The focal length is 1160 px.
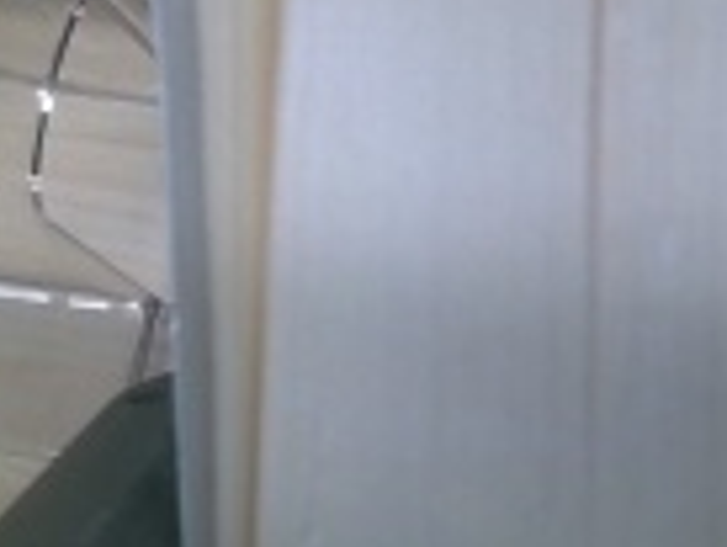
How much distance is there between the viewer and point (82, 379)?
31.1 centimetres

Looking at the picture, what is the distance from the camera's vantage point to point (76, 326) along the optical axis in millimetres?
315

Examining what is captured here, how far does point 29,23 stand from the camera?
13.41 inches

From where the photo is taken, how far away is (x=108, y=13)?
13.25 inches

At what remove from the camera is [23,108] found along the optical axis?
0.335 metres

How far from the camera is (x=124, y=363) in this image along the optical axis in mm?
310

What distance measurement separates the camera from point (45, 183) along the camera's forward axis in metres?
0.328
